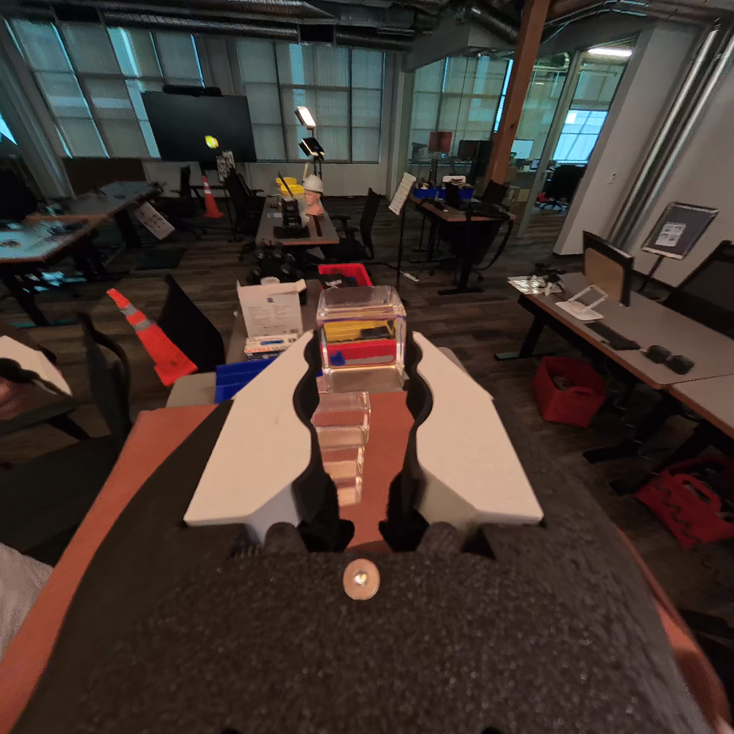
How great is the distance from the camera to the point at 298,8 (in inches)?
172.99

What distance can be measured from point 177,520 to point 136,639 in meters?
0.021

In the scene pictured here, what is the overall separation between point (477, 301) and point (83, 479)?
11.413ft

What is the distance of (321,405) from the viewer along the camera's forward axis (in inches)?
8.08

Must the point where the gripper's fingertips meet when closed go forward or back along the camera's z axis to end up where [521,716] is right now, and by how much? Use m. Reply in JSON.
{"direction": "back", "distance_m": 0.115}

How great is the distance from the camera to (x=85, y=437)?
1.292 metres

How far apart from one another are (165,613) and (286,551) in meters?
0.019

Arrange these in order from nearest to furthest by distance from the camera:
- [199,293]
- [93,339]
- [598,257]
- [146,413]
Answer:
1. [146,413]
2. [93,339]
3. [598,257]
4. [199,293]

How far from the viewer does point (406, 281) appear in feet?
12.620

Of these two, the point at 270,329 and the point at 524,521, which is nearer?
the point at 524,521

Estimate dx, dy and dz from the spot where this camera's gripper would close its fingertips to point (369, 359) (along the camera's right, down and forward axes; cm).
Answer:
(0.2, 1.2, -1.5)

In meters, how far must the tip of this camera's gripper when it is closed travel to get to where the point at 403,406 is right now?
0.214

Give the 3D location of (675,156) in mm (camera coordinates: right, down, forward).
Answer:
(3562, -2427, 3558)

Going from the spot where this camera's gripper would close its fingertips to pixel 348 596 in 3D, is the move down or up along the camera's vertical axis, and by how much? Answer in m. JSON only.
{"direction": "down", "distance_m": 0.051}

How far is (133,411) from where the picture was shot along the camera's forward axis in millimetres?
2106

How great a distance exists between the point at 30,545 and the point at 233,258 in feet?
13.755

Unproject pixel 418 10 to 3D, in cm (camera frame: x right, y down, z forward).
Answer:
(77.6, -534.9, 461.6)

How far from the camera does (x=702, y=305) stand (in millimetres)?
2013

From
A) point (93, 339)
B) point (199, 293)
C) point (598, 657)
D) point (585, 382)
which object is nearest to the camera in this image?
point (598, 657)

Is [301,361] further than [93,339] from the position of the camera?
No

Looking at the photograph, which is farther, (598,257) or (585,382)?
(585,382)

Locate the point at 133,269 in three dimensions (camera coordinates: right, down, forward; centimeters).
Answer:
(-302.2, -125.8, 398.1)

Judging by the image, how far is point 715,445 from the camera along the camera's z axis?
1.222 meters

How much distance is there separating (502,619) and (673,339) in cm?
228.1

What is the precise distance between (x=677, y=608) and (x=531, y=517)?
2.007 metres

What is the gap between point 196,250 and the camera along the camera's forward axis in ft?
15.217

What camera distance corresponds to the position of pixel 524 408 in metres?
2.191
